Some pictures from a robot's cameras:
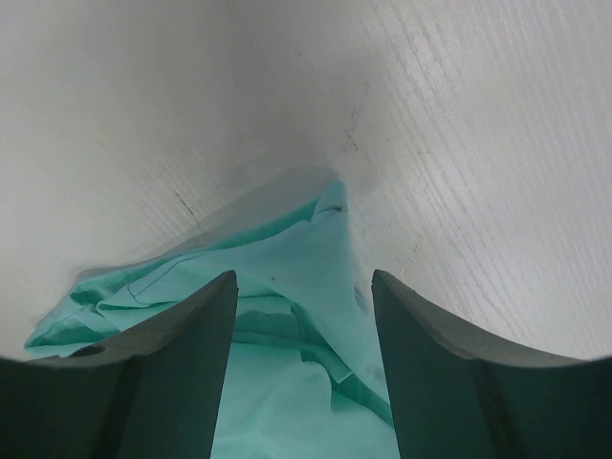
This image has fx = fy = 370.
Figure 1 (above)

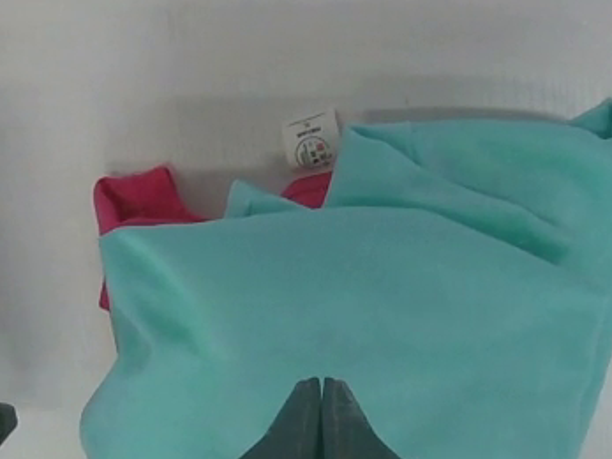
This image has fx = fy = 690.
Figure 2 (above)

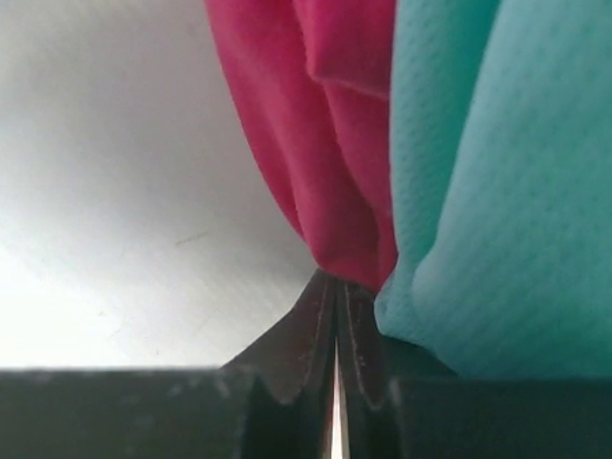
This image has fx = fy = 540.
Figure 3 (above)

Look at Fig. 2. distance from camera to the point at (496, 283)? 22.9 cm
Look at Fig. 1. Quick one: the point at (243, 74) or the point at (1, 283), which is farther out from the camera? The point at (1, 283)
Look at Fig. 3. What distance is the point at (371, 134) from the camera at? 9.1 cm
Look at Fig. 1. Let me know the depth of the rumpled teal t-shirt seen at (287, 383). 19.6 cm
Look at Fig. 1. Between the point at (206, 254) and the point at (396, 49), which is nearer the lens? The point at (396, 49)
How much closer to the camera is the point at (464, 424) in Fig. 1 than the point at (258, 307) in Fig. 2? 17.1 cm
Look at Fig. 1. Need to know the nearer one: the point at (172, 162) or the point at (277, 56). The point at (277, 56)
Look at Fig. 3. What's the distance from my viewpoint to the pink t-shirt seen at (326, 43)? 7.7 cm
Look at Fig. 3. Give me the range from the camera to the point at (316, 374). 7.9 cm
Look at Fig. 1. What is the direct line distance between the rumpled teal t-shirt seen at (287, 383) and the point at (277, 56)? 15.7 cm
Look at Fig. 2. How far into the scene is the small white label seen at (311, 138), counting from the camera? 31.2 cm
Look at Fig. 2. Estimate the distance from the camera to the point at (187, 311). 24.2 cm
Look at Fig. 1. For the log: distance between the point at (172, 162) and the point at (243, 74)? 5.2 cm
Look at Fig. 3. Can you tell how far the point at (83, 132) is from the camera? 12.3 cm
